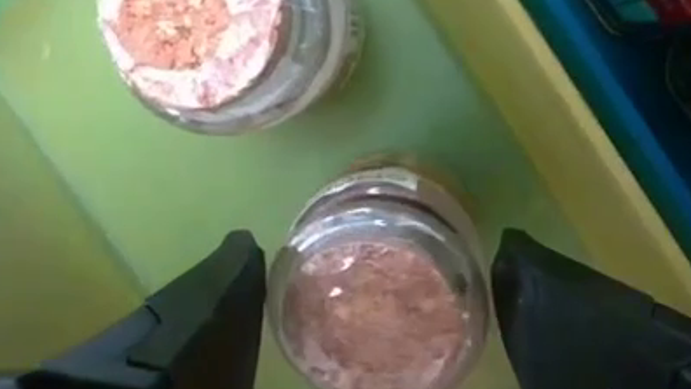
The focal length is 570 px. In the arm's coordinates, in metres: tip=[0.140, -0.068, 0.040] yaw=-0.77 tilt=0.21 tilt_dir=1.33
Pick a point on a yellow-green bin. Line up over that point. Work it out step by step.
Yellow-green bin: pixel (21, 53)
Where the gripper would land: (376, 260)
Offset right in the image ~ -0.105 m
Offset up in the image ~ 0.041 m
Image right, in the arm's axes = (cos(yaw), sin(yaw)) = (cos(-0.77), sin(-0.77)) = (0.718, -0.696)
Image up, in the arm's axes = (-sin(yaw), cos(yaw)) = (0.696, 0.718)
Move = offset right * image right + offset up * image up = -0.105 * (0.718, -0.696) + 0.041 * (0.696, 0.718) = (-0.047, 0.103) m
Target = tip + move = (0.140, -0.068) + (-0.047, 0.103) = (0.093, 0.035) m
Distance to move = sqrt((-0.047)**2 + 0.103**2) = 0.113 m
Lined up before moving (within 0.02 m)? 0.113 >= 0.02, so no
